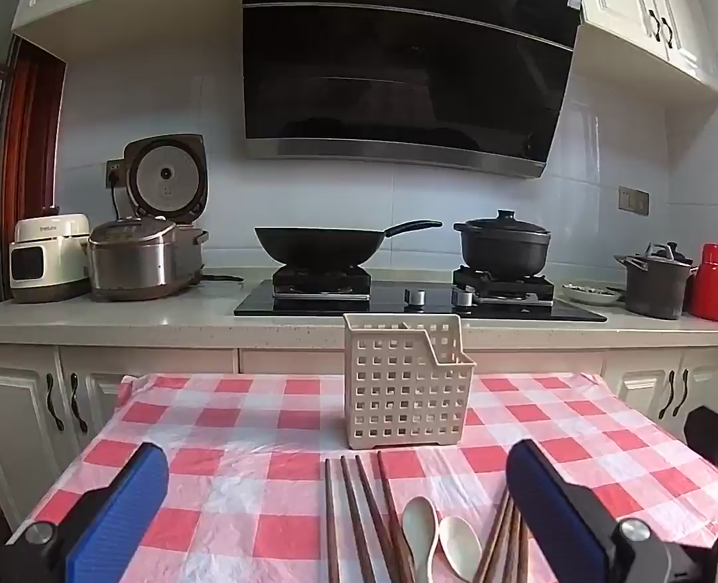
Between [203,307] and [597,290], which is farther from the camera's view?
[597,290]

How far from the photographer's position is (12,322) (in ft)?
2.07

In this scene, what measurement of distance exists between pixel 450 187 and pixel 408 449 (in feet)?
3.24

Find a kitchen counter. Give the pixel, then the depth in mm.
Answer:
(142, 320), 673 mm

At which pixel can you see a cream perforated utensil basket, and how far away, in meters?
(407, 386), 0.456 meters

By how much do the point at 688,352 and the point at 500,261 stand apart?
577mm

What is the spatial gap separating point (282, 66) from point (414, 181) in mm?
534

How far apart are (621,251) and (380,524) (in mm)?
1503

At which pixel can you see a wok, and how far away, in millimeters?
(314,244), 860 millimeters

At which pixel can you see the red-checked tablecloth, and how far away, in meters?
(221, 558), 0.266 meters

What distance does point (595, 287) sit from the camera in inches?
49.31

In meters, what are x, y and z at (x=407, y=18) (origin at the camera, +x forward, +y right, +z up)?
(0.885, 0.132, 0.711)

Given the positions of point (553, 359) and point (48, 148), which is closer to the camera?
point (553, 359)

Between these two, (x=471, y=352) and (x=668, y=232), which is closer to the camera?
(x=471, y=352)

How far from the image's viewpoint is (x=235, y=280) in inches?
45.48

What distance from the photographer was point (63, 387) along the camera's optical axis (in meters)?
0.65

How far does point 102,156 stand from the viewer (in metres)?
1.13

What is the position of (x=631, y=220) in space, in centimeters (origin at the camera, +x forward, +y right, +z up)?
(135.2, 108.0, 30.8)

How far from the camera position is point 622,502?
0.33m

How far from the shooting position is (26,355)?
63.6 cm

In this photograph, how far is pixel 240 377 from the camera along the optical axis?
670 mm

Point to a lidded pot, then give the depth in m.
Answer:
(503, 247), 0.918 m
